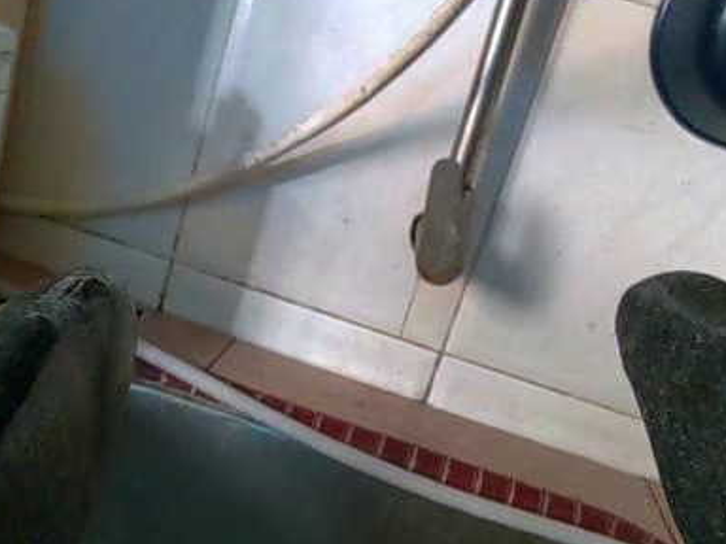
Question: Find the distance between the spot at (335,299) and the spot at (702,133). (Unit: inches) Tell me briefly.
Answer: Around 9.5 inches.

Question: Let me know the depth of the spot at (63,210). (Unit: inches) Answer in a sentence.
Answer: It's roughly 19.6 inches from the lens.

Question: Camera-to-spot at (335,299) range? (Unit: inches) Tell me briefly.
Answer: Around 19.6 inches.

